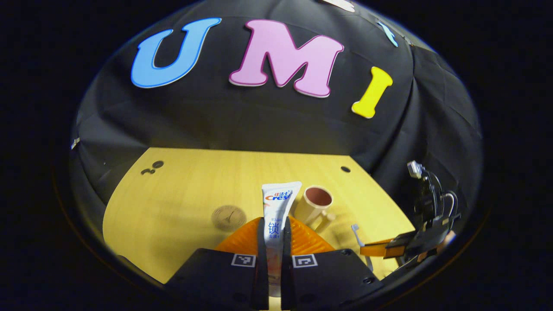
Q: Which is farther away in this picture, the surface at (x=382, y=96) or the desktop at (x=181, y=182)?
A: the surface at (x=382, y=96)
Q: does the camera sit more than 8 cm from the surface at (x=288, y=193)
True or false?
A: true
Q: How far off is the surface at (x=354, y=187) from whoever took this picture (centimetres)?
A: about 53.9 cm
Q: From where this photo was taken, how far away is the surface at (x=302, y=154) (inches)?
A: about 26.1 in
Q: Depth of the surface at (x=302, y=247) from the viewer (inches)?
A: about 3.1 in
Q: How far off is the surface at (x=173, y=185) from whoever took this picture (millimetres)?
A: about 345 mm
